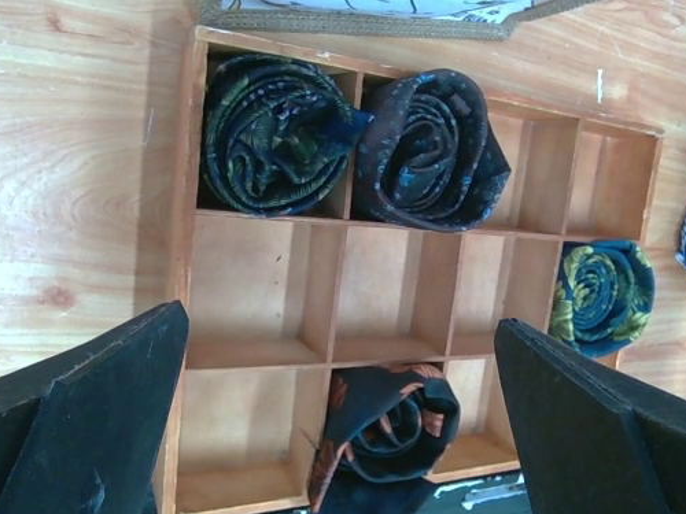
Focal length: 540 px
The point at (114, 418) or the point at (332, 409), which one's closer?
the point at (114, 418)
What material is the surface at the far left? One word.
Wood
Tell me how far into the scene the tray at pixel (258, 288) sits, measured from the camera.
33.3 centimeters
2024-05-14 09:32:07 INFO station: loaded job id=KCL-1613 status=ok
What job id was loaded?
The job id loaded was KCL-1613.
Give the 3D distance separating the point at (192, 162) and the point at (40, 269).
10.4 centimeters
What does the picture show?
A gripper is above a wooden compartment box holding several rolled-up patterned cloths on a wooden surface.
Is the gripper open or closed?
The gripper is open.
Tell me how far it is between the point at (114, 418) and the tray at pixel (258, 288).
22.9 centimeters
